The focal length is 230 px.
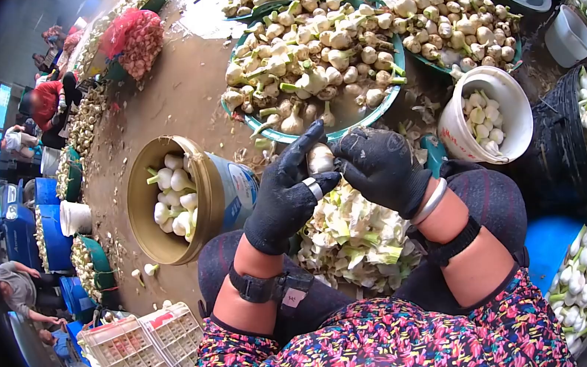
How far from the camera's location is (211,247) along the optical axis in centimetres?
36.0

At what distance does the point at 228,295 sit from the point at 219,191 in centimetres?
28.9

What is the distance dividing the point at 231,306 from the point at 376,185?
237mm

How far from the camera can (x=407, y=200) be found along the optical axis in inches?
8.15

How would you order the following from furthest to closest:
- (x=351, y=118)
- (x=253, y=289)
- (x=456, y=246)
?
1. (x=351, y=118)
2. (x=253, y=289)
3. (x=456, y=246)

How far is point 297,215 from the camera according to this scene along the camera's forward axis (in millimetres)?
239

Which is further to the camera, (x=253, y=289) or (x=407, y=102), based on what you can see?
(x=407, y=102)

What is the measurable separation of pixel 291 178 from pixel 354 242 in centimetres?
40.4

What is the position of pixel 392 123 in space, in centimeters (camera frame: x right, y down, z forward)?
(32.2, -19.3, 67.6)

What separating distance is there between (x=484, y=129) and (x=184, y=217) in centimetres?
93.2

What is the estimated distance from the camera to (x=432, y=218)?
0.665 ft

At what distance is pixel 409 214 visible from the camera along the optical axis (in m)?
0.21

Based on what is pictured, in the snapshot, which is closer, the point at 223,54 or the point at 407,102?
the point at 407,102

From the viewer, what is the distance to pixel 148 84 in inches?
45.16

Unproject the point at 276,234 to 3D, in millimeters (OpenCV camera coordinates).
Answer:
(-19, 56, 247)

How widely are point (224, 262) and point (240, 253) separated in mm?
92

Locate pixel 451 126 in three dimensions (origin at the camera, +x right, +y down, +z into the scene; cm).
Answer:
(42.7, -15.1, 50.0)

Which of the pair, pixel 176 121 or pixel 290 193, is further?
pixel 176 121

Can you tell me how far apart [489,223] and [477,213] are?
23 mm

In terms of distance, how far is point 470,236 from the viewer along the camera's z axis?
18.5 cm

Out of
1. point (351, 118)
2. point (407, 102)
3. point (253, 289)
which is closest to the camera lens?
point (253, 289)

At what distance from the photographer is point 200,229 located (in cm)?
44.6

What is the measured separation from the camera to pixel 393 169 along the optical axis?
205 mm
